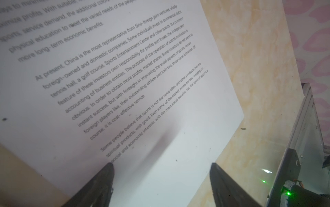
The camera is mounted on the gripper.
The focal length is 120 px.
quick check: the printed loose sheet near (x=125, y=71) left or right of the tool tip
Answer in a sentence.
Answer: With the gripper as reference, the printed loose sheet near (x=125, y=71) sits to the left.
Does the TCP fall short of the printed loose sheet near (x=125, y=71) after 6cm along its heading? True or false?
Answer: false
From what the wrist cam shows, up or down to be dead-on the printed loose sheet near (x=125, y=71)? Answer in a sentence.
Answer: To point straight at the printed loose sheet near (x=125, y=71), the robot's hand shifts in its camera picture up.
